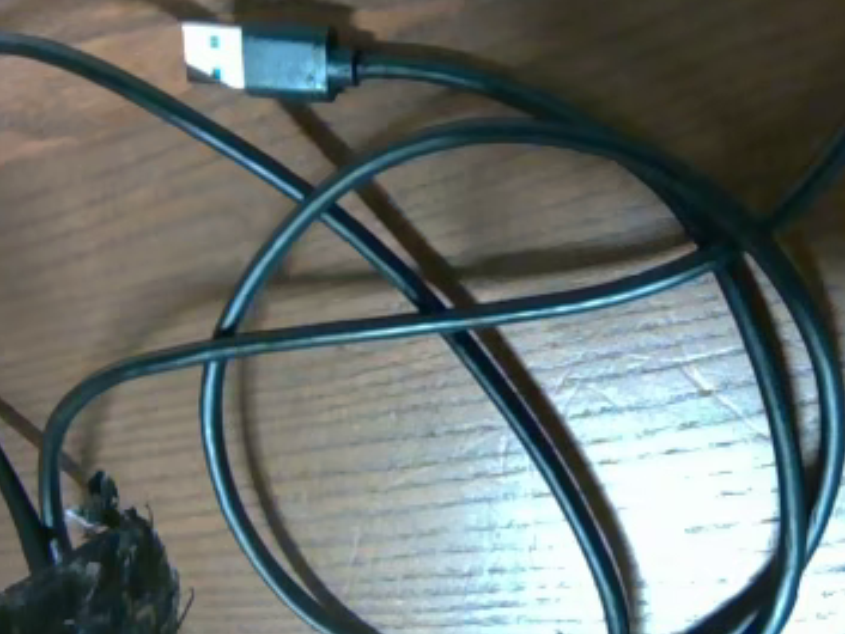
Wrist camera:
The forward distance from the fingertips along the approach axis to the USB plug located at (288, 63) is 83 mm.
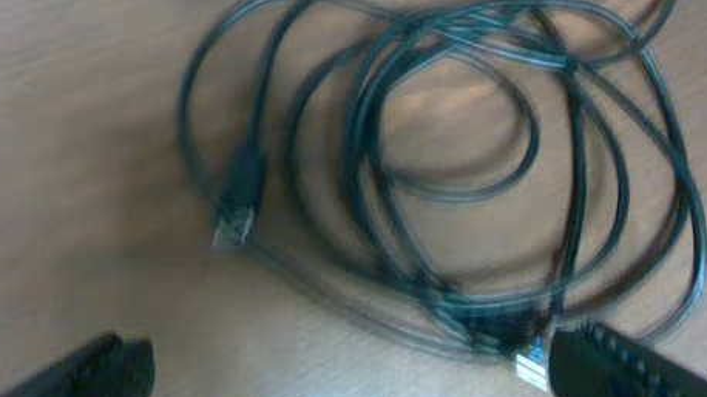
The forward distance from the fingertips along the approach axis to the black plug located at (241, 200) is 103 mm.
